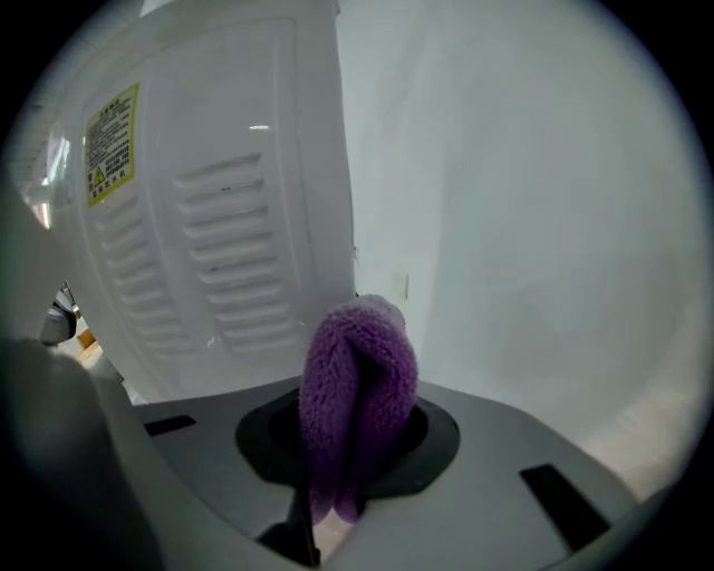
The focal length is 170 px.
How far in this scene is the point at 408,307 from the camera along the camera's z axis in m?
0.524

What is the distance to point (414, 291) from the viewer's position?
0.484 metres

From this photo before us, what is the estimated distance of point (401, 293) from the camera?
1.806 feet

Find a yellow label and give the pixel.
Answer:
[113, 138]
